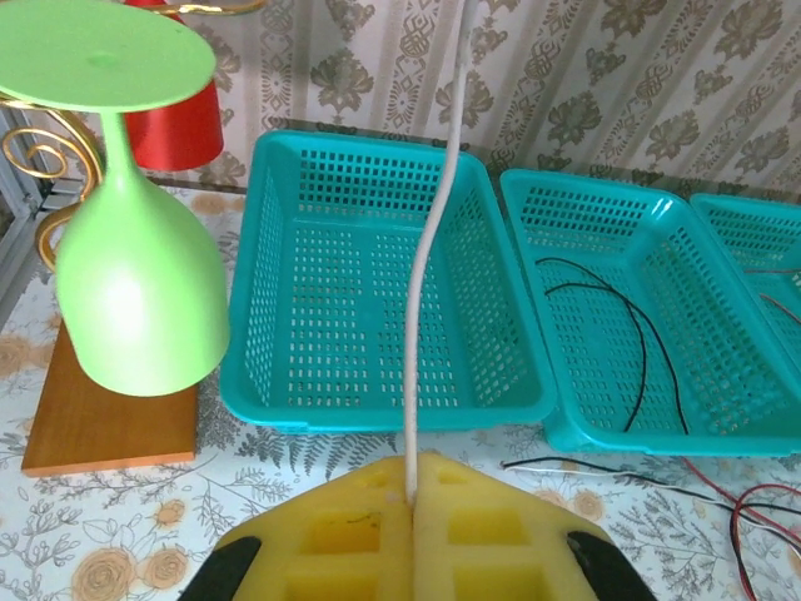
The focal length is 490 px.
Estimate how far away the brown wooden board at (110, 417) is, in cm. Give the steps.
Real span ≈ 13.1 cm
Edge pixels: (40, 398), (196, 441)
Apparent span = √((196 − 40)² + (441 − 398)²) = 162 px
Depth = focal length × real span / apparent span = 490 × 13.1 / 162 = 39.6 cm
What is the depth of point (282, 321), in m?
0.502
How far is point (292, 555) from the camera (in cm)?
6.1
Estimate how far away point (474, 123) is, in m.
0.587
